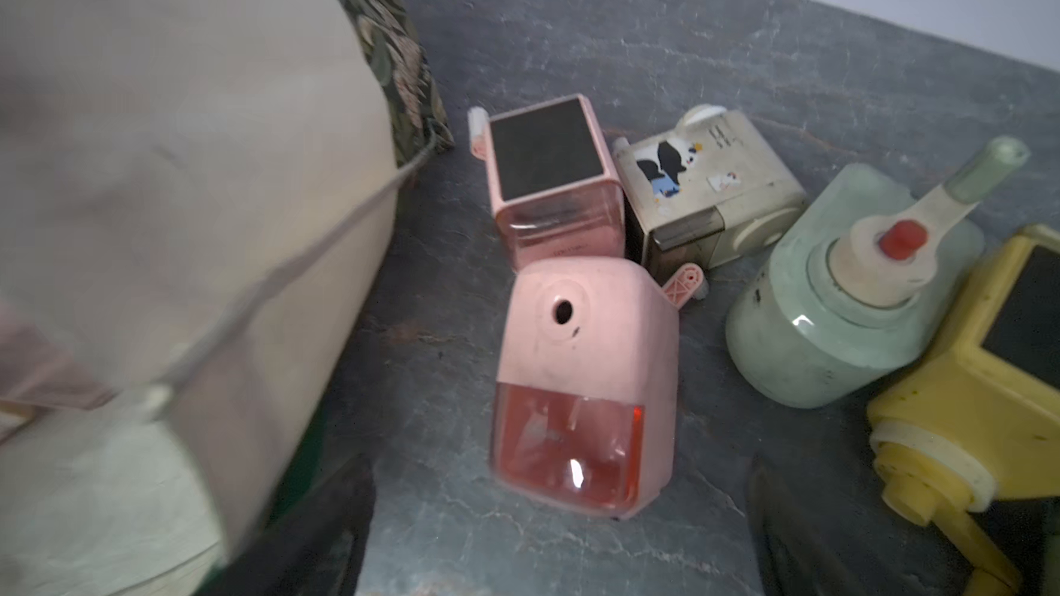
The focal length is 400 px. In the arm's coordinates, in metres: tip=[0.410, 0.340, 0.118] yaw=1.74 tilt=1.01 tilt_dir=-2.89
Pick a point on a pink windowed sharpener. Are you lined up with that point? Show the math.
Pink windowed sharpener: pixel (554, 182)
Spot straight below the gripper: (568, 489)
Gap right in the image ≈ -0.004 m
Gap up in the image ≈ 0.101 m
Image right, in the arm's axes = (cos(yaw), sin(yaw)) = (cos(1.74), sin(1.74)) = (-0.168, 0.986)
Image up, in the arm's axes = (-sin(yaw), cos(yaw)) = (-0.986, -0.168)
Move = gap right × image right + gap up × image up = -0.004 × (-0.168, 0.986) + 0.101 × (-0.986, -0.168) = (-0.099, -0.021) m
Goal = tip + move = (0.410, 0.340) + (-0.099, -0.021) = (0.311, 0.319) m
Distance to move = √((-0.099)² + (-0.021)²) = 0.101 m
Lined up (within 0.02 m)? 0.101 ≥ 0.02, so no
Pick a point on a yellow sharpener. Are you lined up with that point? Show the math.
Yellow sharpener: pixel (1001, 422)
Spot straight below the gripper: (568, 489)
Gap right in the image ≈ 0.130 m
Gap up in the image ≈ 0.017 m
Image right, in the arm's axes = (cos(yaw), sin(yaw)) = (cos(1.74), sin(1.74)) = (-0.168, 0.986)
Image up, in the arm's axes = (-sin(yaw), cos(yaw)) = (-0.986, -0.168)
Move = gap right × image right + gap up × image up = 0.130 × (-0.168, 0.986) + 0.017 × (-0.986, -0.168) = (-0.039, 0.125) m
Goal = tip + move = (0.410, 0.340) + (-0.039, 0.125) = (0.371, 0.465) m
Distance to move = √((-0.039)² + 0.125²) = 0.131 m
Lined up (within 0.02 m)? 0.131 ≥ 0.02, so no
